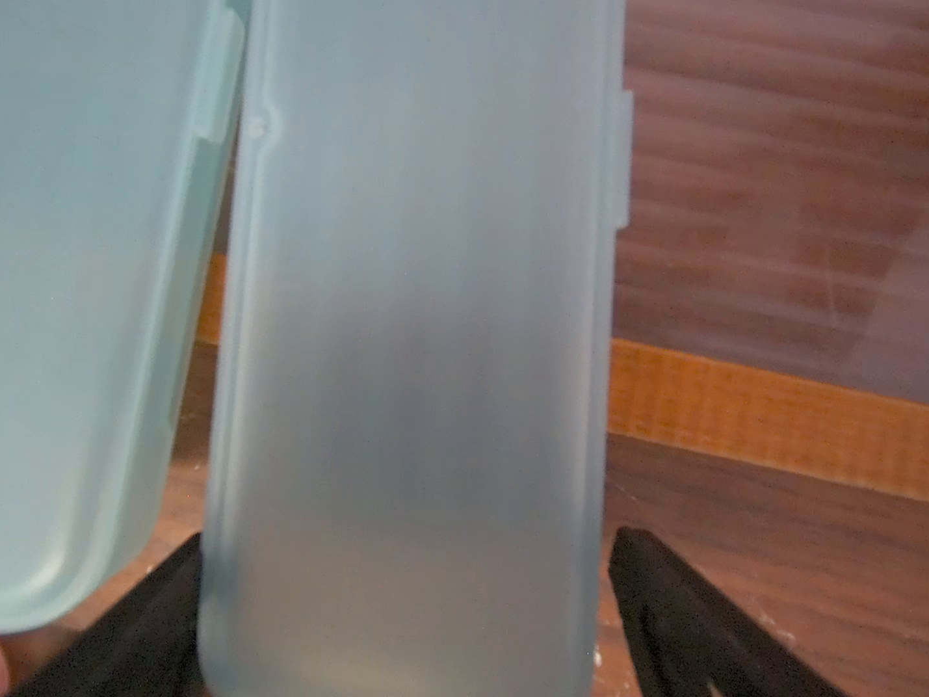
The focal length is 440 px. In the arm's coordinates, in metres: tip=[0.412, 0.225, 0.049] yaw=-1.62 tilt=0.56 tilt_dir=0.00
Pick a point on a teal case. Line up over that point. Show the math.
Teal case: at (407, 321)
Going straight down, the gripper lands at: (404, 557)
Gap right in the picture ≈ 0.001 m
Gap up in the picture ≈ 0.047 m
Picture right, in the arm's axes = (cos(yaw), sin(yaw)) = (cos(-1.62), sin(-1.62)) = (-0.049, -0.999)
Picture up, in the arm's axes = (-sin(yaw), cos(yaw)) = (0.999, -0.049)
Move = gap right × picture right + gap up × picture up = 0.001 × (-0.049, -0.999) + 0.047 × (0.999, -0.049) = (0.047, -0.003) m
Goal = tip + move = (0.412, 0.225) + (0.047, -0.003) = (0.459, 0.222) m
Distance to move = √(0.047² + (-0.003)²) = 0.047 m
Lined up before moving (within 0.02 m)? 0.047 ≥ 0.02, so no
